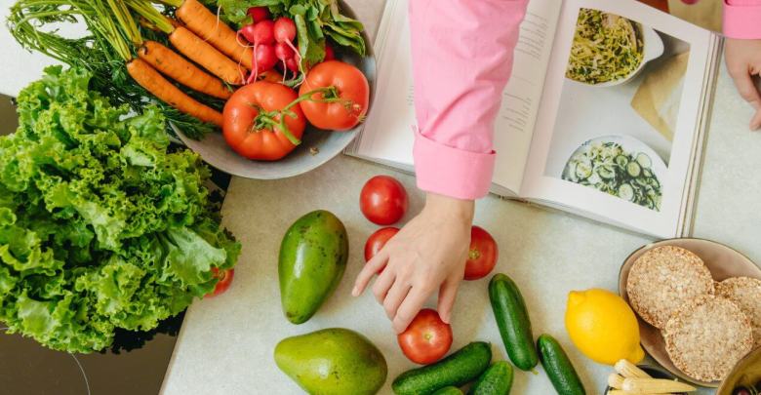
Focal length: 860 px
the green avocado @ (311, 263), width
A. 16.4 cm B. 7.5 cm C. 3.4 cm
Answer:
B.
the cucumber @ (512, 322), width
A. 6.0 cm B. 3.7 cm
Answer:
B.
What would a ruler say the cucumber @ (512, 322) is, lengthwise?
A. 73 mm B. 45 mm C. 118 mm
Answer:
C.
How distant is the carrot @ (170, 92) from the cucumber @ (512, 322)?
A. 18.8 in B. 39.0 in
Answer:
A.
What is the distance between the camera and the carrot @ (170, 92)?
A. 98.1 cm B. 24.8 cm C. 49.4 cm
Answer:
A.
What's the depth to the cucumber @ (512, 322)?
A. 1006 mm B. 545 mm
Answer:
A.
